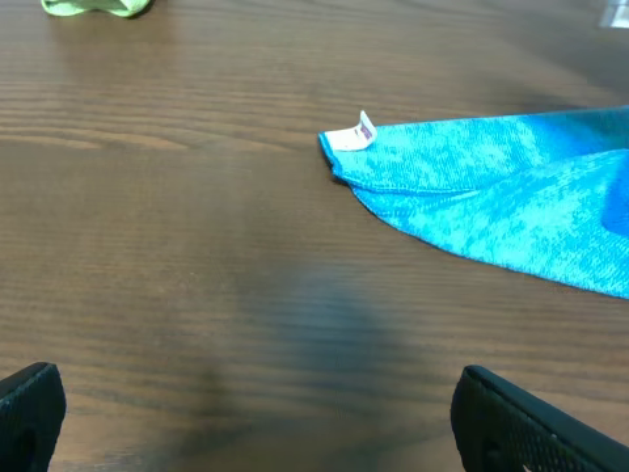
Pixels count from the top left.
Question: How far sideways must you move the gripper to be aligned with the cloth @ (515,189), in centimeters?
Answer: Just about 17 cm right.

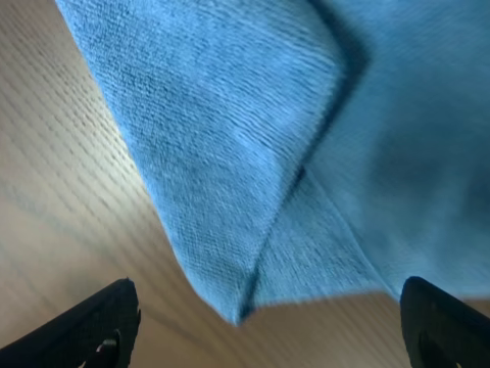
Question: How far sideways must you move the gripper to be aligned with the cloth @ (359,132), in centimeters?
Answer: Just about 4 cm right.

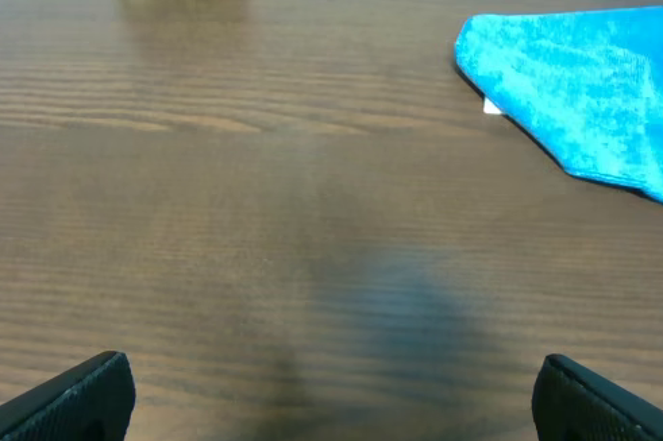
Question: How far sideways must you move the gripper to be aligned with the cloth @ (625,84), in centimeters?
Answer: Just about 22 cm right.

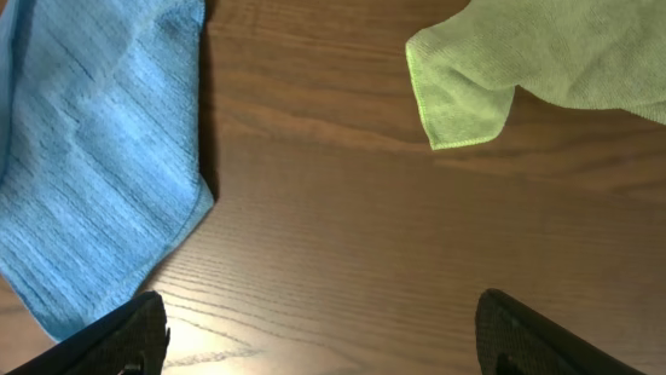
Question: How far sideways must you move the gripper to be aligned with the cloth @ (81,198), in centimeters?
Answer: Just about 21 cm left.

